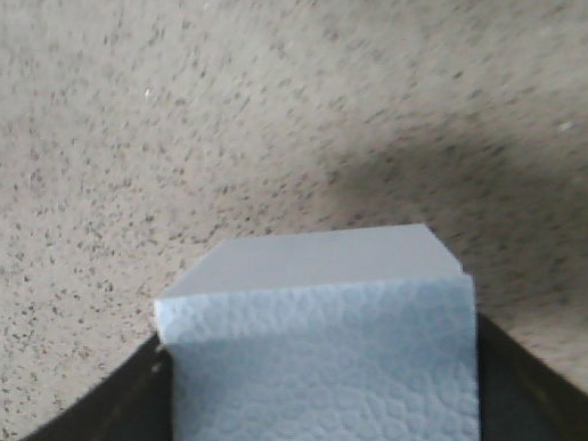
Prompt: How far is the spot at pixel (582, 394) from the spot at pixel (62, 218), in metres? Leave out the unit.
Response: 0.214

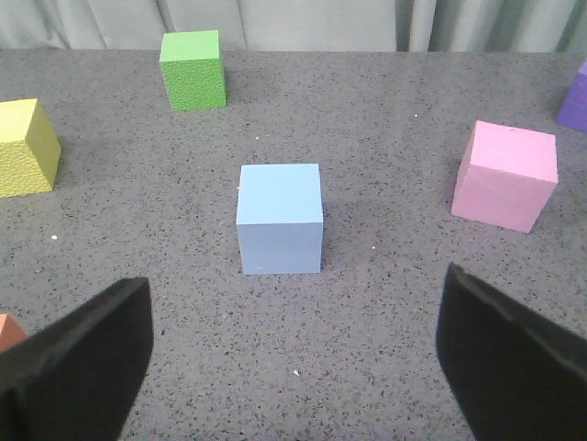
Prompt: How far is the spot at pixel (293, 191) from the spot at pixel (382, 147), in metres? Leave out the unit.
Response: 0.165

